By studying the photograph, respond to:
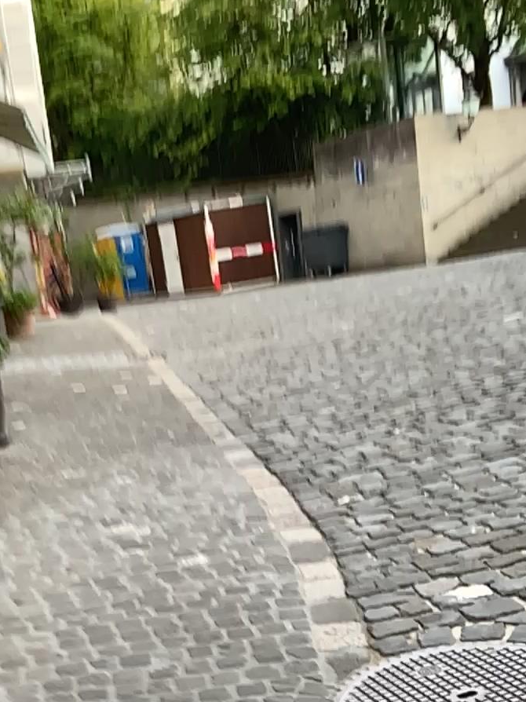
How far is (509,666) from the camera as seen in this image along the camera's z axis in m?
3.36

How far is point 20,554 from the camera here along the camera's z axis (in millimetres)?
4869

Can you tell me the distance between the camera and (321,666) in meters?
3.55

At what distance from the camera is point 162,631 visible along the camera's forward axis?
154 inches
